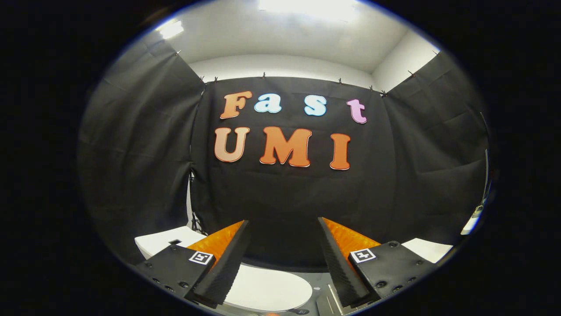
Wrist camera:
Q1. Between the point at <254, 105> and the point at <237, 203>, how far is it, in centimeters?
A1. About 98.0 centimeters apart.

Q2. What's the depth of the point at <316, 160> in this frame, in centimeters?
A2. Roughly 108.8 centimeters.

Q3. What is the distance between the camera and the point at <303, 92>, in centimeters?
A3. Estimated at 117.1 centimeters.

Q4. Depth reading at the point at <234, 77>, in centimeters?
A4. Around 132.3 centimeters.

Q5. Is the point at <237, 203> less than 50 centimeters out from the lens?
A5. nope

Q6. Does the point at <258, 257> fall at a range of less than 200 centimeters from the camera?
A6. yep

Q7. What is the depth value of the point at <254, 105>, in centimeters?
A7. 115.9 centimeters, roughly.

